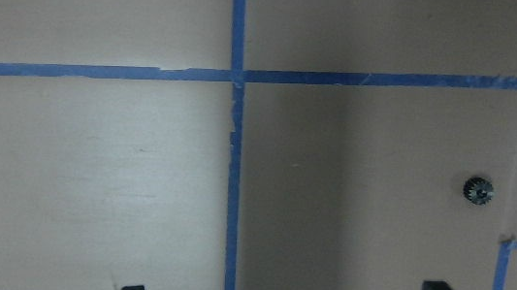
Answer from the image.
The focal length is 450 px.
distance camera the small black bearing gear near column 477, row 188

37.7 cm.

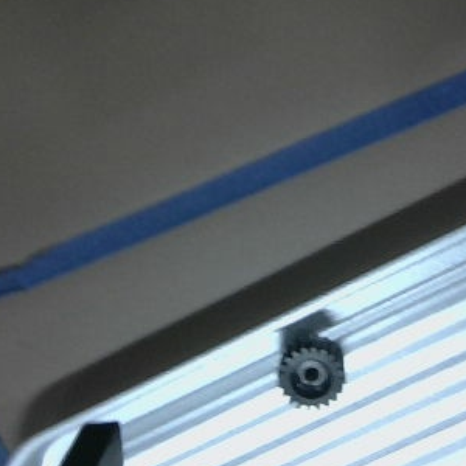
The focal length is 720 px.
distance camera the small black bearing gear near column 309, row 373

22.5 cm.

